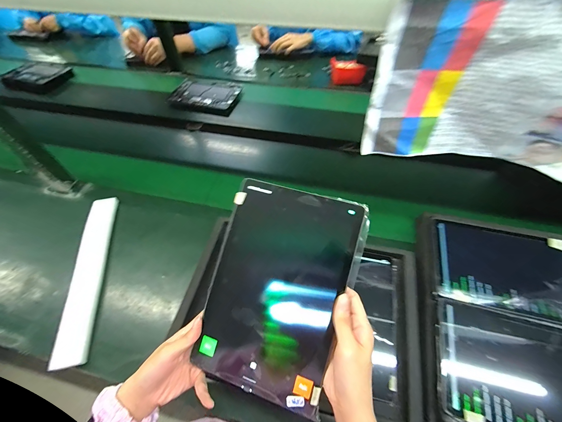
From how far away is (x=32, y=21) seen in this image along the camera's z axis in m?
1.095

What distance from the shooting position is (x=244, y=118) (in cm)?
92.6

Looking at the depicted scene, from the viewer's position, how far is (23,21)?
3.631 feet

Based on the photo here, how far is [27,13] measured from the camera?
1076 millimetres

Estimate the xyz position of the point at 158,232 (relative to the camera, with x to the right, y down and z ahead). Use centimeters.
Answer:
(-28.8, 5.1, 58.3)

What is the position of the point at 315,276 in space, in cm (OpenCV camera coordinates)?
(4.3, 8.1, 30.9)

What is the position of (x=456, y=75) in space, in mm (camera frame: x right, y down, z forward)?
(208, -161, 294)

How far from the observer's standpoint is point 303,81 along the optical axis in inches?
41.53

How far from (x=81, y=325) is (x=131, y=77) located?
3.297 ft

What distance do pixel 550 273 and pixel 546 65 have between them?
41.6 centimetres

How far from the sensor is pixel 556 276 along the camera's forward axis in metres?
0.469

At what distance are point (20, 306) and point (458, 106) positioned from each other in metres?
0.811

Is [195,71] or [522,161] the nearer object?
[522,161]

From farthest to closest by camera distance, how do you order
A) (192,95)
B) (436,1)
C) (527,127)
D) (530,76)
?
(192,95), (527,127), (530,76), (436,1)

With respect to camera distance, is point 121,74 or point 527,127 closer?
point 527,127

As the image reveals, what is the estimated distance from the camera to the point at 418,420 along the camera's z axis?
37.1cm

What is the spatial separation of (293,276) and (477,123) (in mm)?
323

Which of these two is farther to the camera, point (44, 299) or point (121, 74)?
point (121, 74)

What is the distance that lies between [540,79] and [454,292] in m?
0.348

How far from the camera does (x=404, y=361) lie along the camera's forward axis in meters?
0.420

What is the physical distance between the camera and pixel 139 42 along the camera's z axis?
1039 mm

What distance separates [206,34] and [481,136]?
1.221 meters

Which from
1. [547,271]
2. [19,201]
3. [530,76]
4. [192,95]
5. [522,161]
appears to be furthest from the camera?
[192,95]
